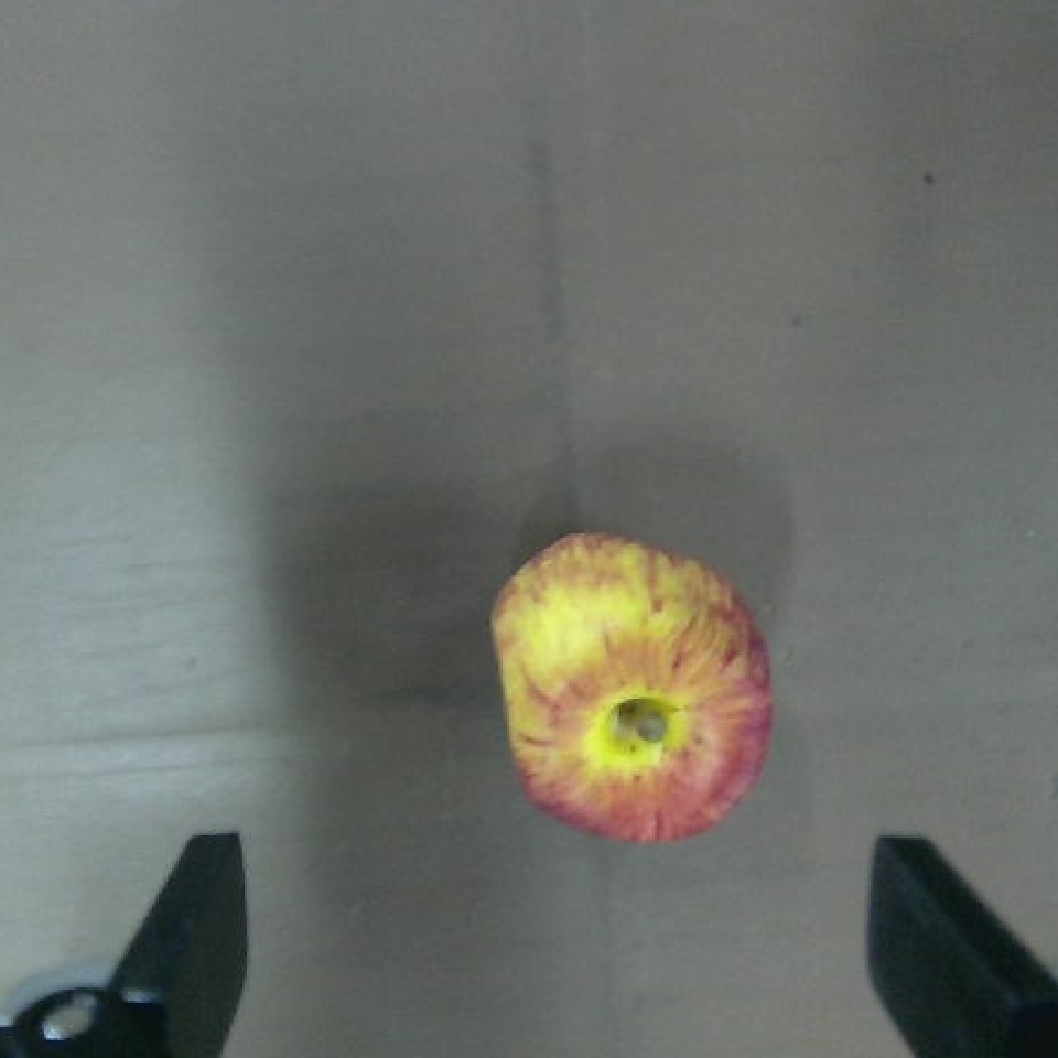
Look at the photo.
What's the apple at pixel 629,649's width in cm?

Roughly 6.0cm.

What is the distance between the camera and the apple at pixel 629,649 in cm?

Roughly 22.6cm.

